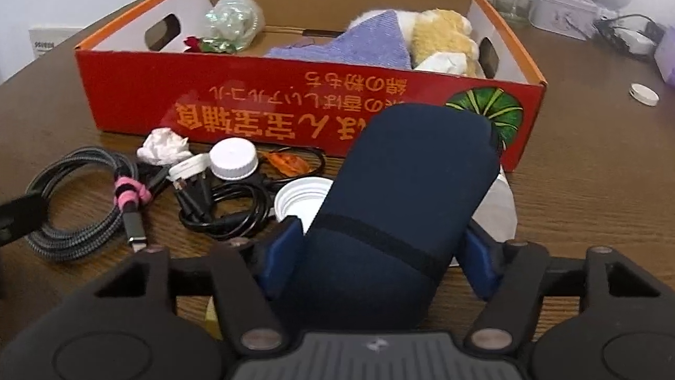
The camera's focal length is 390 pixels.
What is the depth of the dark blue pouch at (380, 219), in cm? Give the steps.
True size: about 5.0 cm
Edges: (328, 192), (453, 256)
Apparent size = sqrt((453 - 328)^2 + (256 - 192)^2) = 140 px
Distance from the camera = focal length * true size / apparent size = 390 * 5.0 / 140 = 13.9 cm
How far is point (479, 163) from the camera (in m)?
0.14
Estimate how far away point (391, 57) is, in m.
0.34
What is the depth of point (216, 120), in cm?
24.8
